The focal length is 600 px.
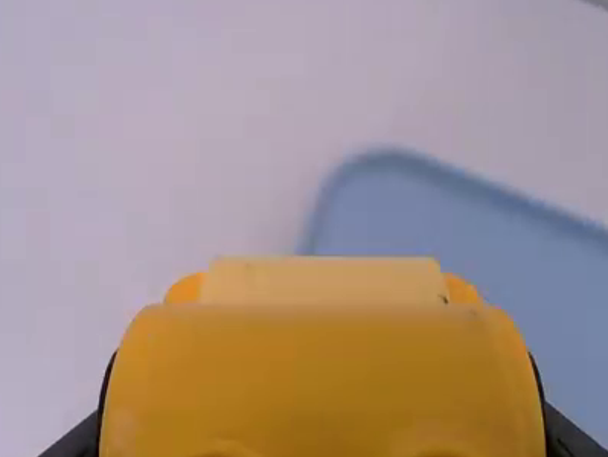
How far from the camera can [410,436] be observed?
6.7 centimetres

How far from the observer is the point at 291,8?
0.283 meters

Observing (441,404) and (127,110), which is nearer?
(441,404)

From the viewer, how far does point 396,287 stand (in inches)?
3.68

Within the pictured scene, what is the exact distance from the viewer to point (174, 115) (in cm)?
25.0

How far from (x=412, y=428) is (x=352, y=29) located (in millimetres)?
248

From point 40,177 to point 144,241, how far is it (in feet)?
0.154

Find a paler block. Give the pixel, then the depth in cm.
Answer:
(326, 282), 9.4 cm

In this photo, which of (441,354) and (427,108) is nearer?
(441,354)

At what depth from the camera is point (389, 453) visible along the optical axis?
0.218 ft

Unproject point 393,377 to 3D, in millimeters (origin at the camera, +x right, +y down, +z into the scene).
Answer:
(11, 18, 71)

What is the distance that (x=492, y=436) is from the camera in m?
0.068

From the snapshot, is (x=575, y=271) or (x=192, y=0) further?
(x=192, y=0)

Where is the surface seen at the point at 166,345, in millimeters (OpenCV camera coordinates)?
(-17, 14, 74)

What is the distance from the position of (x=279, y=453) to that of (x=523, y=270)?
206mm

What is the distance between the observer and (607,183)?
27.9 cm

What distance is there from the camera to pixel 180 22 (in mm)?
268

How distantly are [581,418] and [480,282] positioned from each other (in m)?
0.064
